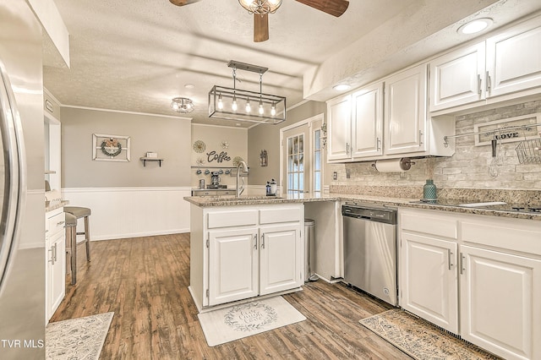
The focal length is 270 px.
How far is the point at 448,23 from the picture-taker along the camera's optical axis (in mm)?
1834

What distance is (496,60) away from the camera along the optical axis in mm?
1820

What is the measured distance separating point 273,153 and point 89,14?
12.4 feet

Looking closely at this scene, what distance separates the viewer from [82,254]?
400 cm

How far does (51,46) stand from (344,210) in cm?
295

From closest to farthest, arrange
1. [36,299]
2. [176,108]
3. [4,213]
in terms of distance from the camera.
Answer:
[4,213]
[36,299]
[176,108]

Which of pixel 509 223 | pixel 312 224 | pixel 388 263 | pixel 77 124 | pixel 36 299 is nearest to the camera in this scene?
pixel 36 299

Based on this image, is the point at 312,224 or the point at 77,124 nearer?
the point at 312,224

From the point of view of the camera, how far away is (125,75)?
11.3 ft

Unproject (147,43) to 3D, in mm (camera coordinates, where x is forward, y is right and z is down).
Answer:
(2625, -1210, -1343)

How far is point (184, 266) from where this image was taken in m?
3.47

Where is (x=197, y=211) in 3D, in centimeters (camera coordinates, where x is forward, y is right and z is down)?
(238, -65, 28)

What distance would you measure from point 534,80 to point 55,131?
19.8 feet

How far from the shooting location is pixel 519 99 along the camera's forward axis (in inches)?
69.9

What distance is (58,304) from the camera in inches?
92.7

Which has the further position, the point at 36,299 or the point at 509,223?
the point at 509,223

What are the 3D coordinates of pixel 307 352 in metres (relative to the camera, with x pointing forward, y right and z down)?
(1.74, 0.24, 1.12)

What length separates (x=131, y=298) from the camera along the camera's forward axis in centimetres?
254

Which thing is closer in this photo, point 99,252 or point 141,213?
point 99,252

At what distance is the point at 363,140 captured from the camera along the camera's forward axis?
291 cm

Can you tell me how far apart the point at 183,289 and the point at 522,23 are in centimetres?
345

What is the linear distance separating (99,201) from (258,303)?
4.10 metres

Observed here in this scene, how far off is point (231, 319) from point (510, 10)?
9.37 ft
